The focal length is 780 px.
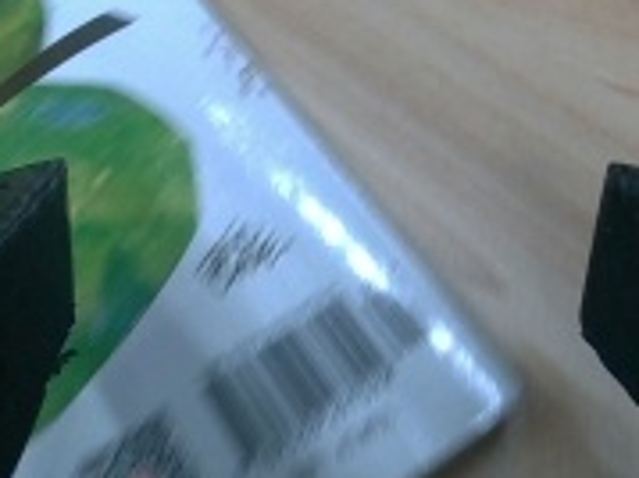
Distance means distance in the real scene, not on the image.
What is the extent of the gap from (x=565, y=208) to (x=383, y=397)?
4.6cm

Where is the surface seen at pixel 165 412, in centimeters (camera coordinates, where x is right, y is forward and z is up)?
(-2.5, 12.3, -2.7)

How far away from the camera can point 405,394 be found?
124 mm

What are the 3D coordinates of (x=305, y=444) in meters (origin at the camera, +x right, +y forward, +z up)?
(-0.003, 0.121, -0.031)

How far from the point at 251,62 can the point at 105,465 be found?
0.258ft

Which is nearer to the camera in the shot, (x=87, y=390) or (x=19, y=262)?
(x=19, y=262)

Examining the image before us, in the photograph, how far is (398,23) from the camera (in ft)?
0.512

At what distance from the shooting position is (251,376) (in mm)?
126

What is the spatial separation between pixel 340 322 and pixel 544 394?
0.107 ft

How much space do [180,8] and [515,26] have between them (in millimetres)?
68

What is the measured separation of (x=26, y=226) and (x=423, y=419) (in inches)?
2.71

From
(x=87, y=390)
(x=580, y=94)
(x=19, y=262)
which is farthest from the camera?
(x=580, y=94)

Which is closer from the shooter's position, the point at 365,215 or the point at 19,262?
the point at 19,262

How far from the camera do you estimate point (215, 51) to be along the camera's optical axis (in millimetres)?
151

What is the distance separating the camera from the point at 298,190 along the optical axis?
0.138 metres

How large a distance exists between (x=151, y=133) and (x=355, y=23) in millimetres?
47

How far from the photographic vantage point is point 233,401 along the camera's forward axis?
0.124 m

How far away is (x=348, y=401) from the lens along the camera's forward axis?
4.87 inches

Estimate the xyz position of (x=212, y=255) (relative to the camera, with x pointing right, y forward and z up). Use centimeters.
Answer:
(-1.9, 13.5, -0.3)

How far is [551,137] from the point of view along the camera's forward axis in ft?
0.470

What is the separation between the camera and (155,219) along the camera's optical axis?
137 millimetres

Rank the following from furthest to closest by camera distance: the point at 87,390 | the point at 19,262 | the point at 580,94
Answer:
the point at 580,94, the point at 87,390, the point at 19,262
